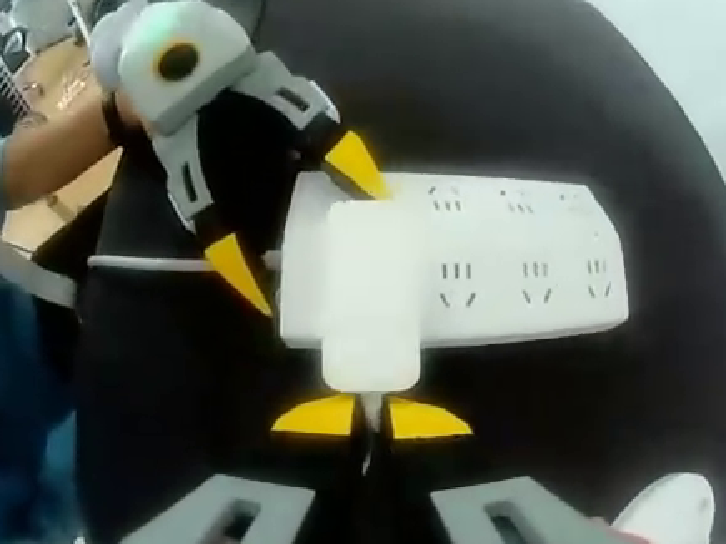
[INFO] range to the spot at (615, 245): 6.9 inches
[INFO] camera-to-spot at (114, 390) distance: 6.7 inches
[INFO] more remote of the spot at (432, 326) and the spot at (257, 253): the spot at (257, 253)
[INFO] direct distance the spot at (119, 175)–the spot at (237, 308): 6.4 inches
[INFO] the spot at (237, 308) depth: 7.6 inches
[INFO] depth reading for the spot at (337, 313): 4.4 inches
